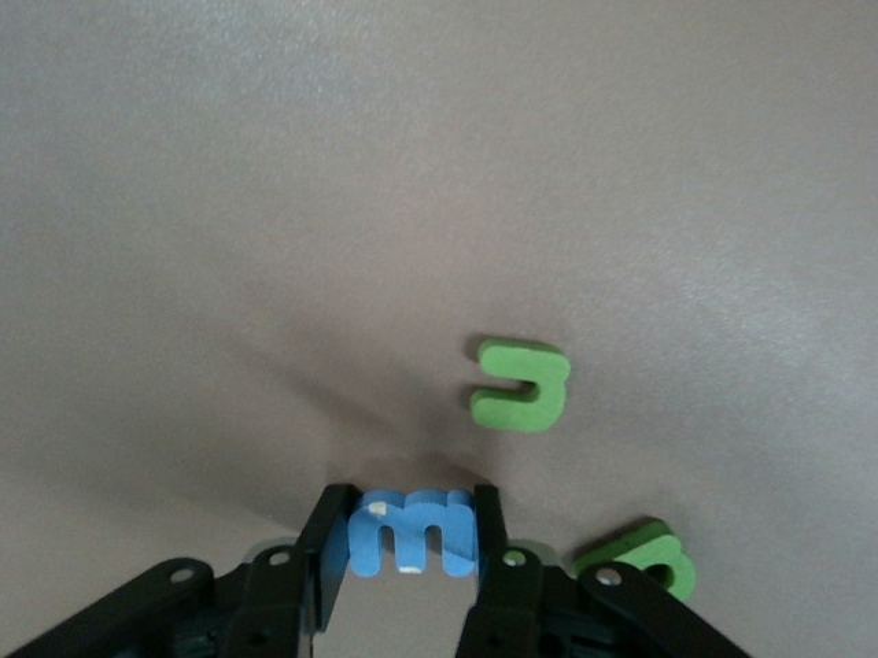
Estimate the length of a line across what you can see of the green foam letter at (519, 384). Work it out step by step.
Physical size: about 2.5 cm
Opposite edges: (513, 431), (526, 341)
Apparent size = sqrt((526 - 513)^2 + (431 - 341)^2) = 91 px
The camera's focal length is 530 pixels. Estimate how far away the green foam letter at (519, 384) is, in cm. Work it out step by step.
Distance = focal length * physical size / apparent size = 530 * 2.5 / 91 = 14.6 cm
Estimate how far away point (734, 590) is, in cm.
16.5
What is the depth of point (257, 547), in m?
0.160
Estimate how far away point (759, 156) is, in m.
0.135
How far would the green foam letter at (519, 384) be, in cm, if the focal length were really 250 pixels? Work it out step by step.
Distance = focal length * physical size / apparent size = 250 * 2.5 / 91 = 6.9 cm
